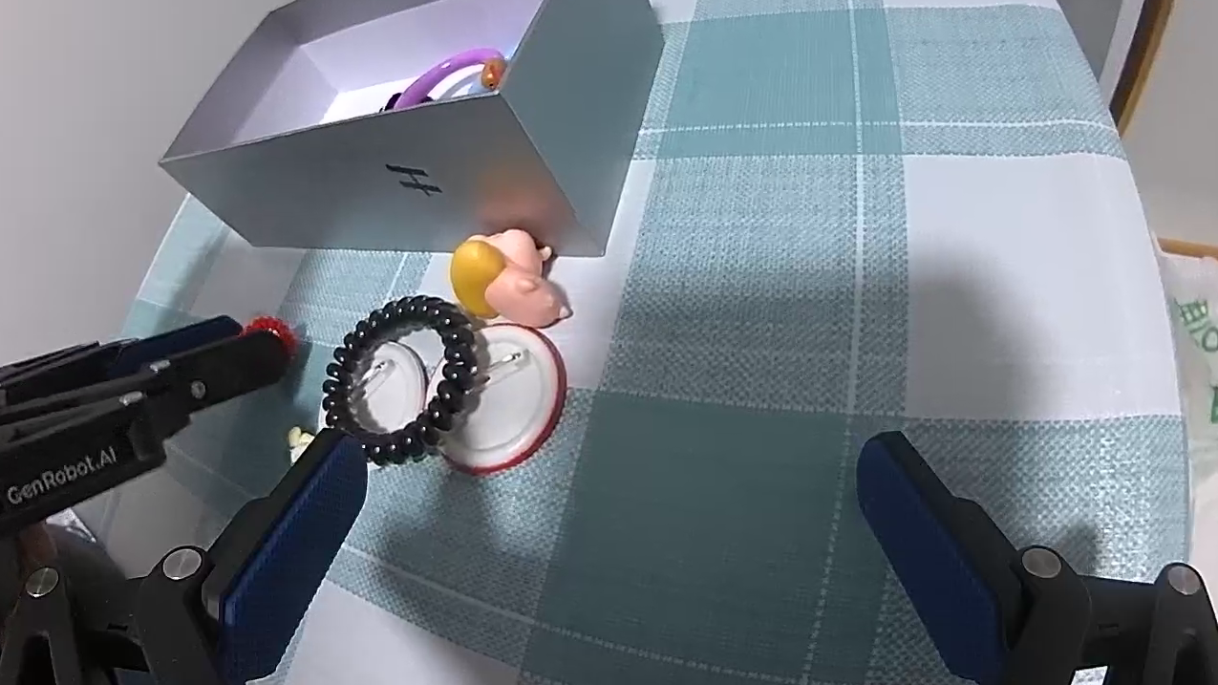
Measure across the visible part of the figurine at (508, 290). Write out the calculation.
Real size ~ 2.5 cm
Edges: (490, 236), (519, 324)
Apparent size = sqrt((519 - 490)**2 + (324 - 236)**2) = 93 px
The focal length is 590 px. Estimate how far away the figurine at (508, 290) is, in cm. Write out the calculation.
Distance = focal length * real size / apparent size = 590 * 2.5 / 93 = 15.9 cm
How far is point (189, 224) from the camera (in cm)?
27.1
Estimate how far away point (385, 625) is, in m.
0.125
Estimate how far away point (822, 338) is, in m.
0.132
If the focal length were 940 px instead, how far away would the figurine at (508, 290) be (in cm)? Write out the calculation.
Distance = focal length * real size / apparent size = 940 * 2.5 / 93 = 25.3 cm
